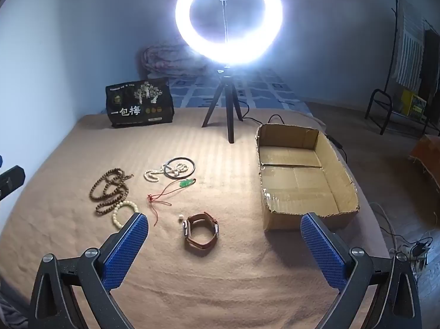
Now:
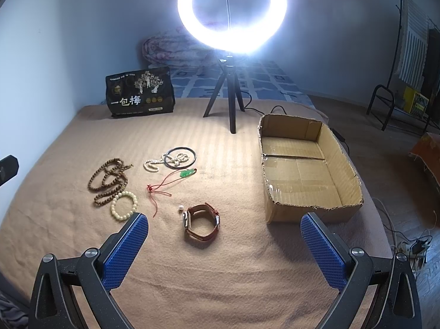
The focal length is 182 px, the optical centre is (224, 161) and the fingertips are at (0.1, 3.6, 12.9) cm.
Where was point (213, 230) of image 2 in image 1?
[212, 238]
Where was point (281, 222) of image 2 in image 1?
[279, 229]
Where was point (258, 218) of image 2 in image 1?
[256, 226]
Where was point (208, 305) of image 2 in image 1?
[208, 310]
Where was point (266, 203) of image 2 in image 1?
[264, 211]
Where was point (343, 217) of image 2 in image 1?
[340, 223]
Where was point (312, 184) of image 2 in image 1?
[309, 192]
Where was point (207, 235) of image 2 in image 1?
[206, 243]
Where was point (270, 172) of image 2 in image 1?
[268, 181]
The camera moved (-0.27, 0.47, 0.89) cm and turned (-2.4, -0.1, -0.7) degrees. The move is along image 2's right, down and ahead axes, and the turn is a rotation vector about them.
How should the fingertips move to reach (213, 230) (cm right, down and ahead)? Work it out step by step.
In image 1: (212, 238)
Lens distortion: small
With the camera's turn undone = (212, 238) rotated by (2.4, 0.1, 0.7) degrees = (212, 229)
Disparity in x = 212 - 213 = -1 px, too small to triangulate
Depth by eye: about 25.2 cm
Right of the camera: about -1.6 cm
Down from the camera: about 10.2 cm
Offset = (right, down, depth) - fingertips = (-1.6, 10.2, 25.2) - (0.1, 3.6, 12.9) = (-1.7, 6.6, 12.3) cm
Between the fingers? no
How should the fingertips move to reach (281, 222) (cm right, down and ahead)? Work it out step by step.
In image 1: (279, 229)
Lens distortion: small
With the camera's turn undone = (279, 229) rotated by (2.4, 0.1, 0.7) degrees = (278, 221)
Disparity in x = 278 - 281 = -3 px, too small to triangulate
Depth by eye: about 27.2 cm
Right of the camera: about 9.2 cm
Down from the camera: about 9.9 cm
Offset = (right, down, depth) - fingertips = (9.2, 9.9, 27.2) - (0.1, 3.6, 12.9) = (9.1, 6.3, 14.3) cm
Between the fingers? no
